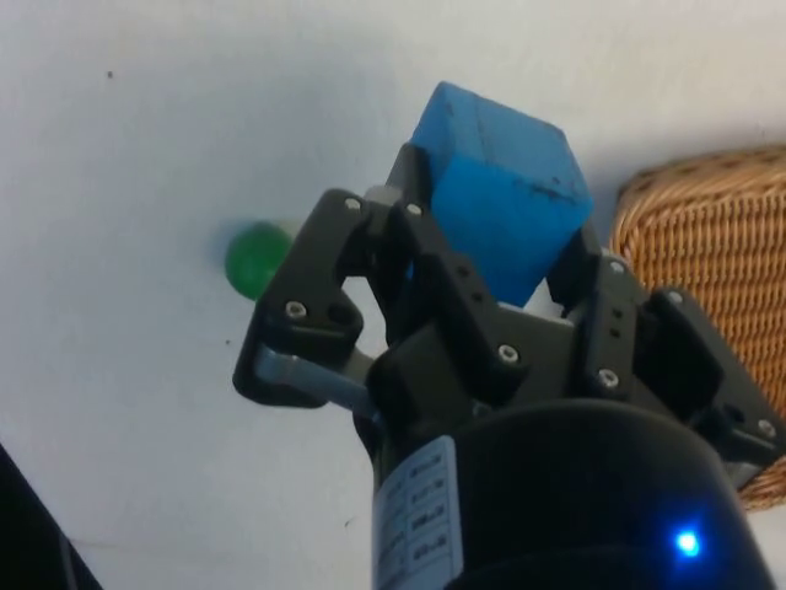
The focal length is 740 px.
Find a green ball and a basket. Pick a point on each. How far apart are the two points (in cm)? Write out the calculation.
Green ball: pixel (258, 251), depth ≈ 40.7 cm
Basket: pixel (700, 226), depth ≈ 43.9 cm
Difference across the image ≈ 25.3 cm
Depth difference = 43.9 - 40.7 = 3.2 cm
Distance = √(difference across the image² + depth difference²) = √(25.3² + 3.2²) = 25.5 cm
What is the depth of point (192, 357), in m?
0.496
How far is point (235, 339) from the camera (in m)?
0.490
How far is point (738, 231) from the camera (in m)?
0.447
